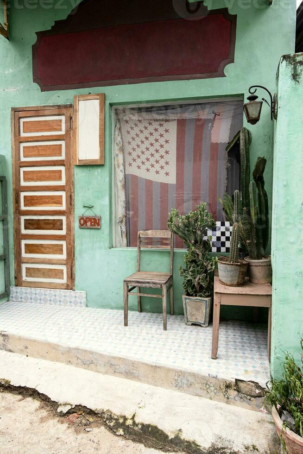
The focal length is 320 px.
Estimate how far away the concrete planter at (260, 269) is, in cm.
311.7
